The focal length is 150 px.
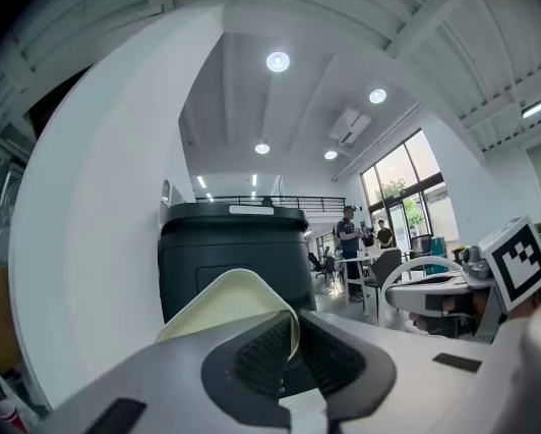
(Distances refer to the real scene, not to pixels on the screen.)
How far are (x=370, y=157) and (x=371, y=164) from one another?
1.424 feet

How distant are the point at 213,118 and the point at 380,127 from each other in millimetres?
5857

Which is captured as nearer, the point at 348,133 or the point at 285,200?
the point at 348,133

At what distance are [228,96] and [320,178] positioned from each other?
5.035 meters

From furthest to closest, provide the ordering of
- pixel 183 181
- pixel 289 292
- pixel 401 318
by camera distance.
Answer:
pixel 183 181 → pixel 401 318 → pixel 289 292

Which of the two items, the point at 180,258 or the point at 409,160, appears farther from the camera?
the point at 409,160

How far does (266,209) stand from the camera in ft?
1.514

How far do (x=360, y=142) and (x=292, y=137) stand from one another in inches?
108.16

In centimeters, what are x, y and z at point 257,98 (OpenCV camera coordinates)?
(-49.8, -382.1, 441.4)

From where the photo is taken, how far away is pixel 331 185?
7.019 metres

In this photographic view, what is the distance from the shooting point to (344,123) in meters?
4.667

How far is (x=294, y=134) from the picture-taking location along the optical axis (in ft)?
18.748

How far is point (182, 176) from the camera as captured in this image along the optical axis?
8.427ft

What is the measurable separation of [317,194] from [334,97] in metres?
3.945

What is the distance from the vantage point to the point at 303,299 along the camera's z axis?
1.601 feet

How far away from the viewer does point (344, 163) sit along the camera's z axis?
6.370m

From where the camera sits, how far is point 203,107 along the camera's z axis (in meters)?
4.482

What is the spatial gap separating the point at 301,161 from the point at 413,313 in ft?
24.021

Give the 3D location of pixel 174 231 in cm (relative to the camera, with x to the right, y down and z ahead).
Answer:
(-28.0, 3.8, 41.8)

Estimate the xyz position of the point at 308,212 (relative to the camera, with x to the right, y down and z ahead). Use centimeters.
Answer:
(165.7, -21.5, 656.8)

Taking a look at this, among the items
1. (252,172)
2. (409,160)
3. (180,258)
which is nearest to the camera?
(180,258)

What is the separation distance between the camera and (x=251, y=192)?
22.095 feet
